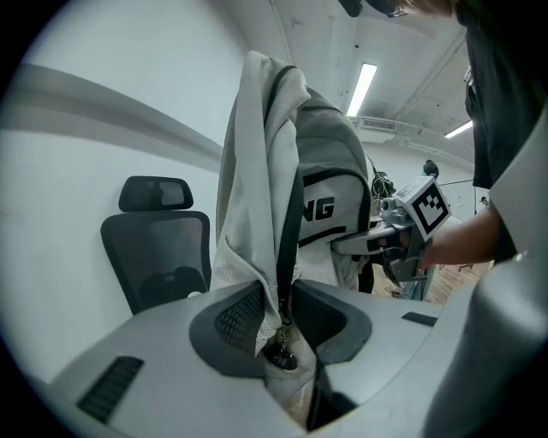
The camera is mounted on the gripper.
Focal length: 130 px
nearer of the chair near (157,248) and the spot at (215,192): chair near (157,248)
